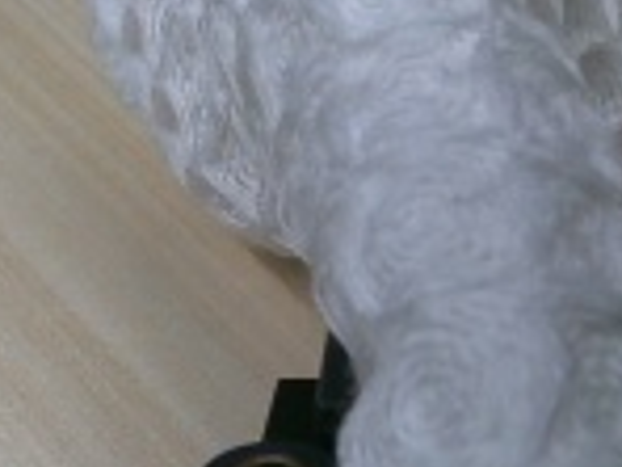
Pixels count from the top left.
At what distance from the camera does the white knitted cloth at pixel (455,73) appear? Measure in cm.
7.9 centimetres.
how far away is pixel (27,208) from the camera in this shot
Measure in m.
0.157 metres.
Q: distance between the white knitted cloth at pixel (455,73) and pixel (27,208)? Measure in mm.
98 millimetres.
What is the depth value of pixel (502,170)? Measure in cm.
7.4 centimetres.
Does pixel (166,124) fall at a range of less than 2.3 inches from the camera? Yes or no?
No.
